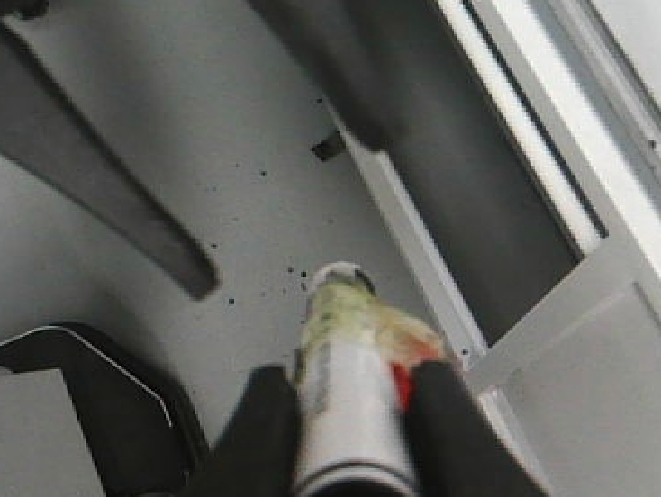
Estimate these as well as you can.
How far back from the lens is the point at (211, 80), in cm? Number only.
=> 122.9
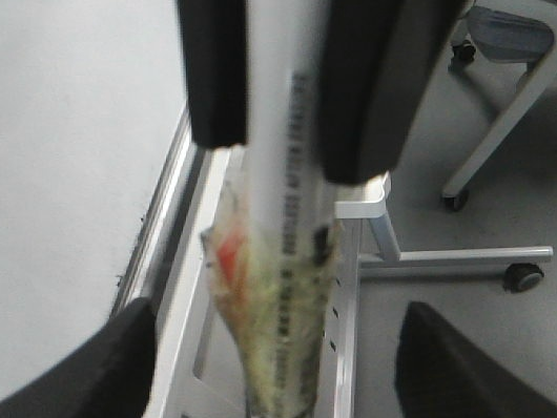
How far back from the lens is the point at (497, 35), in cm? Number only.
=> 79.9
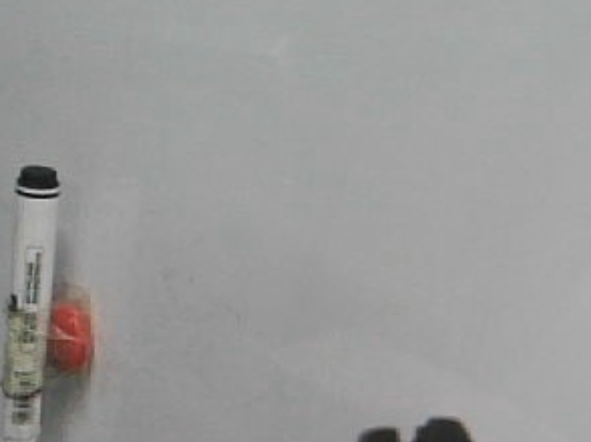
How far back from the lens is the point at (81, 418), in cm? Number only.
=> 41.6
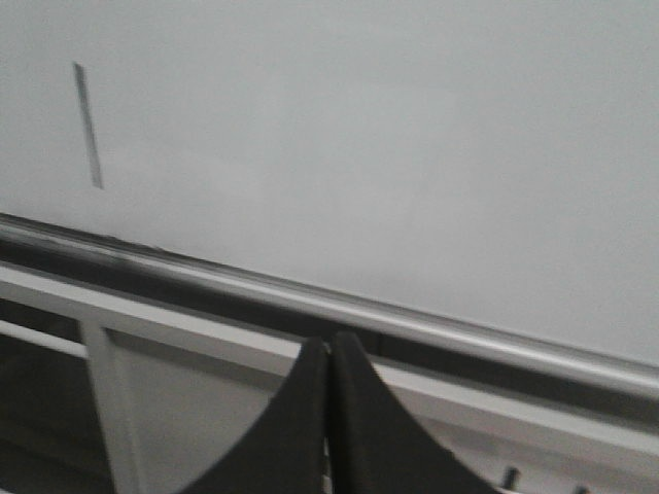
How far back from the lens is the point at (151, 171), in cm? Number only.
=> 28.5
